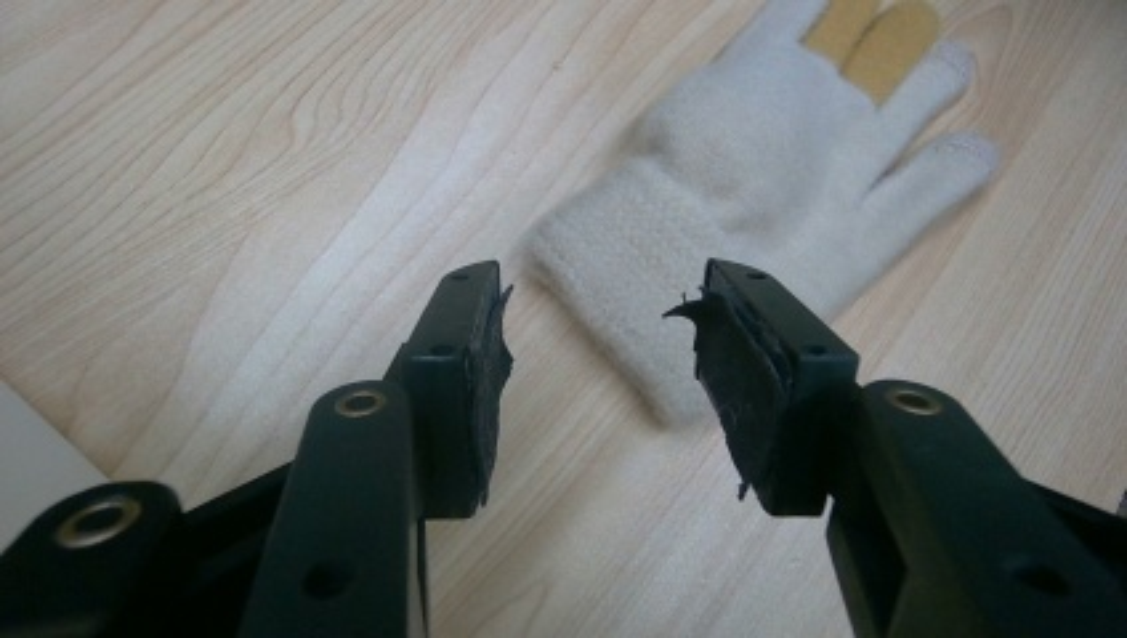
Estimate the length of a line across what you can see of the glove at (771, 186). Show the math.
Physical size ≈ 8.7 cm
Edge pixels: (680, 83), (861, 288)
Size in pixels = sqrt((861 - 680)^2 + (288 - 83)^2) = 273 px
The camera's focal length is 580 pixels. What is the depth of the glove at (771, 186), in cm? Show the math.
Distance = focal length * physical size / size in pixels = 580 * 8.7 / 273 = 18.5 cm
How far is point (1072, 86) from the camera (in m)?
0.238
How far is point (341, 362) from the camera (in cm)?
16.3
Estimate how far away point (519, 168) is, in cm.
19.2
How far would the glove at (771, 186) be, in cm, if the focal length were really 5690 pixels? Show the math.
Distance = focal length * physical size / size in pixels = 5690 * 8.7 / 273 = 181.3 cm
